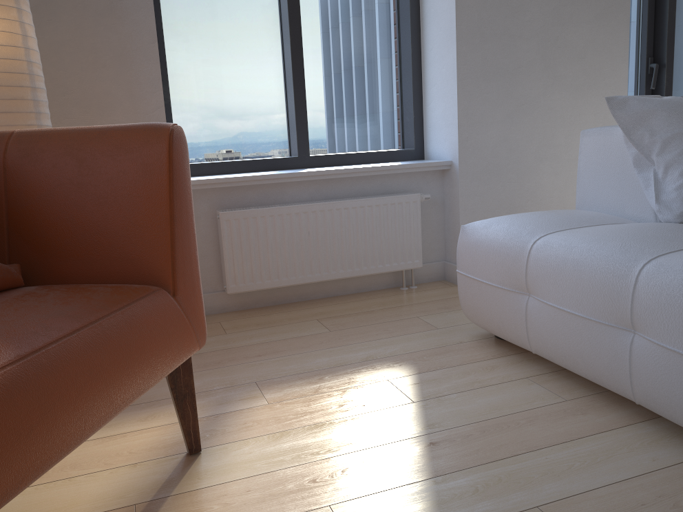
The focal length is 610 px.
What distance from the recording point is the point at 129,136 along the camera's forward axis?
1.35m

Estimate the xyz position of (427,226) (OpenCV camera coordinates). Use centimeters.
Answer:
(43, -15, 303)

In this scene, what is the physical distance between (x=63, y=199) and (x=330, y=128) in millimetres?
1908

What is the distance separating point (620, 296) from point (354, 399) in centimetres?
76

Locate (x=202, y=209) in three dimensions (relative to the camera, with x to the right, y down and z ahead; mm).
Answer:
(-599, -201, 2638)

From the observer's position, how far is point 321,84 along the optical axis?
3047mm

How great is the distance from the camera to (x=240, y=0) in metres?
2.85

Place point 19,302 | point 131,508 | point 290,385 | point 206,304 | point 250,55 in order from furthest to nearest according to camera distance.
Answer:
point 250,55, point 206,304, point 290,385, point 131,508, point 19,302

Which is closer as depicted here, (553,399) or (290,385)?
(553,399)

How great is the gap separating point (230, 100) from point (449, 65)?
1.05 m

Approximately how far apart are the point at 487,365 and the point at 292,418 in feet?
2.19

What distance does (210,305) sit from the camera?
270cm

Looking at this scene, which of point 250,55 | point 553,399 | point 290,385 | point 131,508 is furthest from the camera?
point 250,55

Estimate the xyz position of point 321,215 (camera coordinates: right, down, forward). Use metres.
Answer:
(-0.09, -0.18, 2.71)

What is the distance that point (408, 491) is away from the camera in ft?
4.24

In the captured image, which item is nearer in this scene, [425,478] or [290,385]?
[425,478]

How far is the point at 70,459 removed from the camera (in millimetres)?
1509

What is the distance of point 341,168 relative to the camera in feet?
8.95

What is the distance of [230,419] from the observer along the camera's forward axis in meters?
1.67

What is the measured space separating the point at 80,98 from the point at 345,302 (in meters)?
1.37

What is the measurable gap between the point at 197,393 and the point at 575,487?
110cm

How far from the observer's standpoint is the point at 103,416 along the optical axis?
1.07 meters

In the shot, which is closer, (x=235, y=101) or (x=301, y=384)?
(x=301, y=384)
